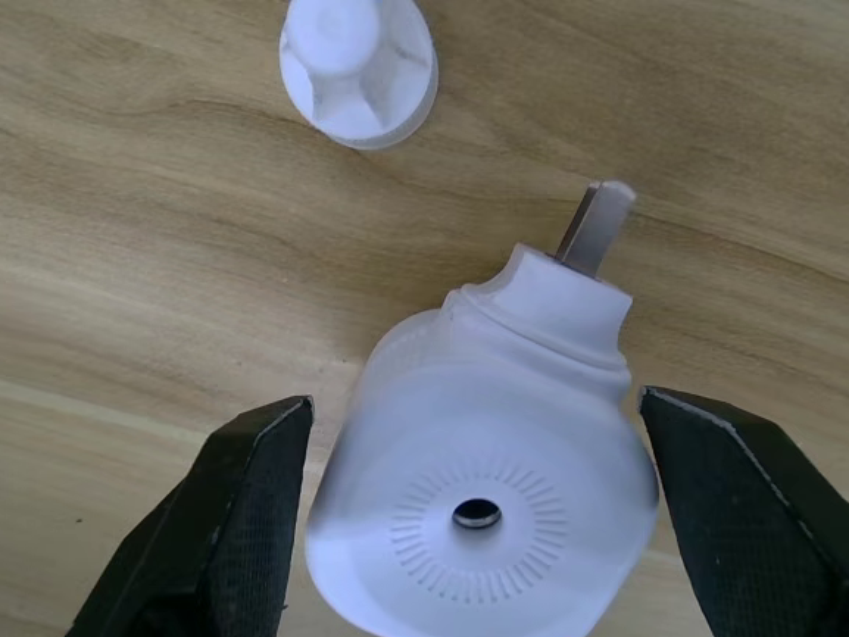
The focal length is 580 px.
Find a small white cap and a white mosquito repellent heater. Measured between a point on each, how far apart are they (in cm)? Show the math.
Small white cap: at (359, 66), depth ≈ 8.5 cm
White mosquito repellent heater: at (489, 500), depth ≈ 9.1 cm
Gap in the image plane ≈ 6.8 cm
Depth gap = 9.1 − 8.5 = 0.6 cm
Distance = √(gap in the image plane² + depth gap²) = √(6.8² + 0.6²) = 6.8 cm
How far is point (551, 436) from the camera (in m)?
0.08
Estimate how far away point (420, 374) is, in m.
0.09
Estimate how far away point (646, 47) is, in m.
0.10
